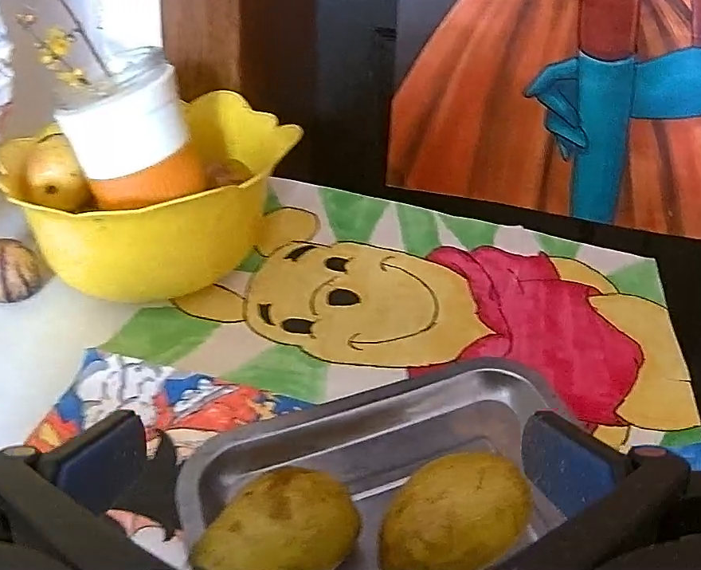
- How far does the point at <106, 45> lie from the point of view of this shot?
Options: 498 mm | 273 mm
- 498 mm
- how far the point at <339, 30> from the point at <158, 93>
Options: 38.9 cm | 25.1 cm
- 38.9 cm
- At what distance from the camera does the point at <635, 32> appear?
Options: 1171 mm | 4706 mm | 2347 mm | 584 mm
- 584 mm
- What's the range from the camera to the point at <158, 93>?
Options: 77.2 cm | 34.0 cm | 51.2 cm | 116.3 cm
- 34.0 cm
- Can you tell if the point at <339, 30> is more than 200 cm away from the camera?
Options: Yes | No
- No
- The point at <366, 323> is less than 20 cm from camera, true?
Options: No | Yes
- No
